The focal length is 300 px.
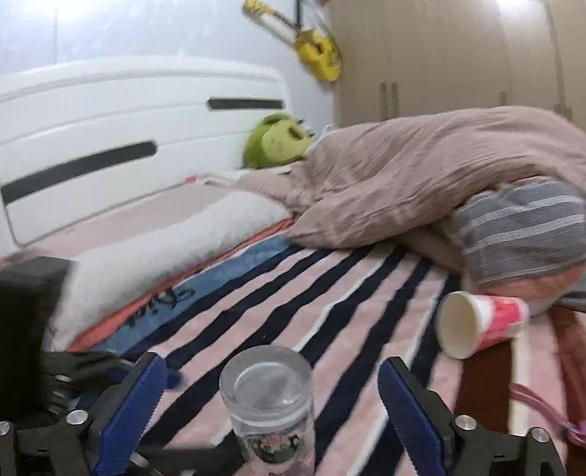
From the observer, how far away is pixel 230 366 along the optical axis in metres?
0.18

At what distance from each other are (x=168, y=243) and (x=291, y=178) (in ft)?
1.79

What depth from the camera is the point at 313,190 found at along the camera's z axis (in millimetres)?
873

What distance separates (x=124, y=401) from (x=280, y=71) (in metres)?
1.88

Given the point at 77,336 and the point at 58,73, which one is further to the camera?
the point at 58,73

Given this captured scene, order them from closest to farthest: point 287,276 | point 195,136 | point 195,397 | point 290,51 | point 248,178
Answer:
point 195,397 < point 287,276 < point 248,178 < point 195,136 < point 290,51

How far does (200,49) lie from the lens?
1.13 metres

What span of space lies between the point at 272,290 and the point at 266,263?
0.11 meters

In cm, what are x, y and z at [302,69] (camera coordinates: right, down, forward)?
(8.8, -114.8, 179.8)

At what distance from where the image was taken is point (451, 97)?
1.68 m

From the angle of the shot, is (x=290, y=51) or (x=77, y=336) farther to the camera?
(x=290, y=51)

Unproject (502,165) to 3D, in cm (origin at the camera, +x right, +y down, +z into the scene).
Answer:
(37.9, -14.4, 43.4)

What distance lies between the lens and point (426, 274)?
54.5 cm

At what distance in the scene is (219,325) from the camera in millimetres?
407

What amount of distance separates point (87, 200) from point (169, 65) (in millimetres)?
579

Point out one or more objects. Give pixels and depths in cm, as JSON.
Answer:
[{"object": "cup", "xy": [272, 422], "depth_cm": 14.6}, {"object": "headboard", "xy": [133, 141], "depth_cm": 82.6}]

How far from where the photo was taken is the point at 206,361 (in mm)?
340

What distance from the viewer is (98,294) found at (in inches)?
14.43
